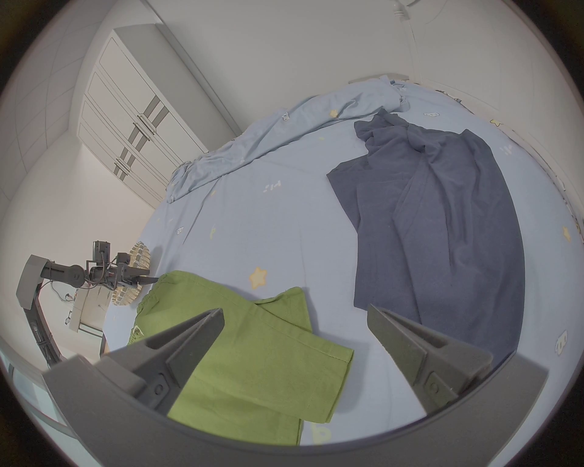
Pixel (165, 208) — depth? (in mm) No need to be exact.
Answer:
Roughly 840 millimeters.
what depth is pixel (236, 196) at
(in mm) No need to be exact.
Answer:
Roughly 450 millimeters.
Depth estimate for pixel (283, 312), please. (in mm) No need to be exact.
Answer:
Roughly 190 millimeters.
